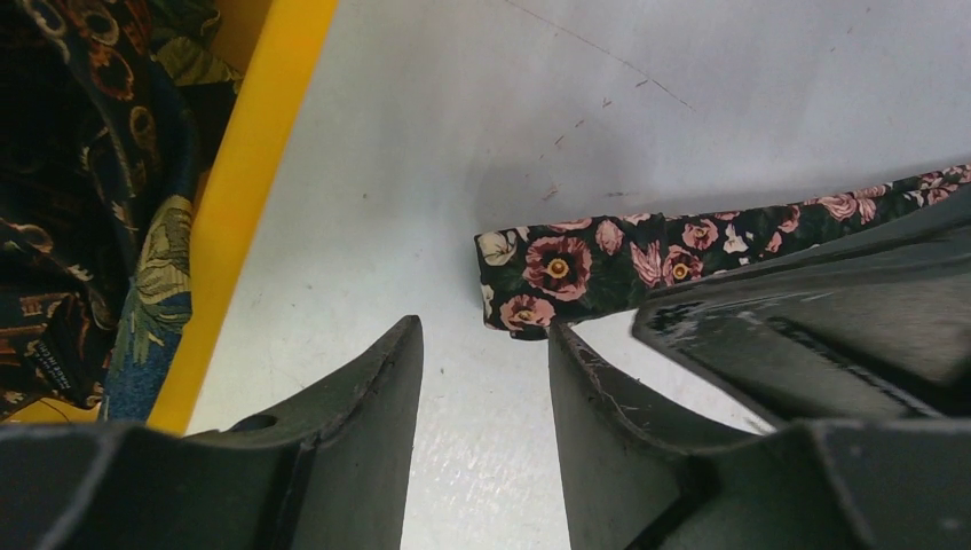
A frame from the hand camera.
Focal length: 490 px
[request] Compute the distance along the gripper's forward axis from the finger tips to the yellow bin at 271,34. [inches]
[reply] Approximately 0.9 in.
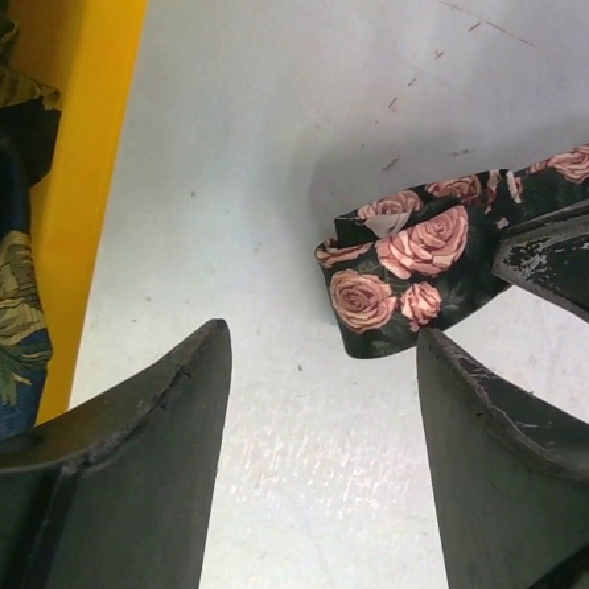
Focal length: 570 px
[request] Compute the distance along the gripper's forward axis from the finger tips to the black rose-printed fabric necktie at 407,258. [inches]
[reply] Approximately 1.3 in.
